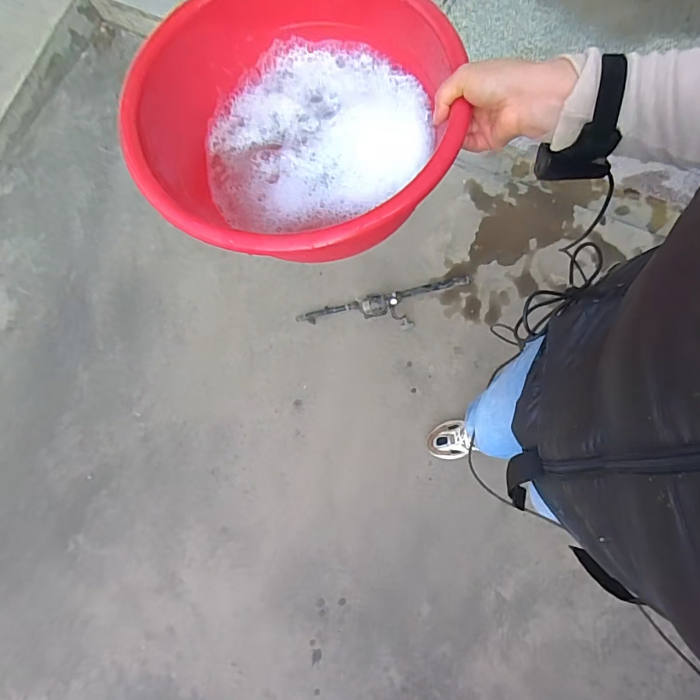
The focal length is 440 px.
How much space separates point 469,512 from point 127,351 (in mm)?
1140

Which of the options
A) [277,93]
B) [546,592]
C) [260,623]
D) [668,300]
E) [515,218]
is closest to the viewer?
[668,300]

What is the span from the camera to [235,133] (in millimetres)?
576

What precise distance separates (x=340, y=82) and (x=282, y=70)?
0.08 metres

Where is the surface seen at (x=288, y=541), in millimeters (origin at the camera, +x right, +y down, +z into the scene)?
(-156, 527, 1257)

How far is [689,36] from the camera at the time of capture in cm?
128.1

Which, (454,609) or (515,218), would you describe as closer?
(454,609)

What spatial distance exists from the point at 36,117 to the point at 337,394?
1437 millimetres

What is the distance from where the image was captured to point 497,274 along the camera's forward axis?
1314 millimetres

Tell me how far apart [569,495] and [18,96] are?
2094 millimetres

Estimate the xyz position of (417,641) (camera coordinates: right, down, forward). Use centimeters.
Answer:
(18.8, 77.5, 116.5)

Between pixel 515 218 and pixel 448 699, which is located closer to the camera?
pixel 448 699

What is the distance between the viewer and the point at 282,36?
1.830 feet

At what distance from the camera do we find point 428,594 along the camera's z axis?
1182mm

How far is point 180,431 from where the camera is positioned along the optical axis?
4.566 ft

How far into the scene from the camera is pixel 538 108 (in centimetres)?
37.8

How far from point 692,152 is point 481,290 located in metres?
0.97

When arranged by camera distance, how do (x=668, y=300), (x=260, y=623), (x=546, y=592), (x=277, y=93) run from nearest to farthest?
(x=668, y=300) → (x=277, y=93) → (x=546, y=592) → (x=260, y=623)

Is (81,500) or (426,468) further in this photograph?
(81,500)

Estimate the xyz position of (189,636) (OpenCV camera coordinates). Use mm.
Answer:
(-413, 761, 1254)

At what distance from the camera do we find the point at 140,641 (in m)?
1.26

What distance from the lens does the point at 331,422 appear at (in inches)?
52.16

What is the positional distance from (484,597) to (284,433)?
71.5 centimetres
